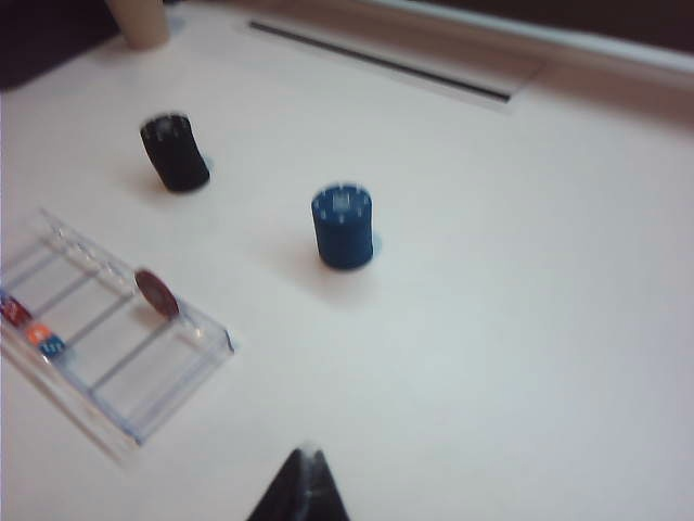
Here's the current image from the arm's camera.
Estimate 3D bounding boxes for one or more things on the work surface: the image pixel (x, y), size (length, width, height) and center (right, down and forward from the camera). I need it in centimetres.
blue poker chip stack: [342, 214], [3.7, 3.2, 5.4], [-0.1, -1.8, 33.6] cm

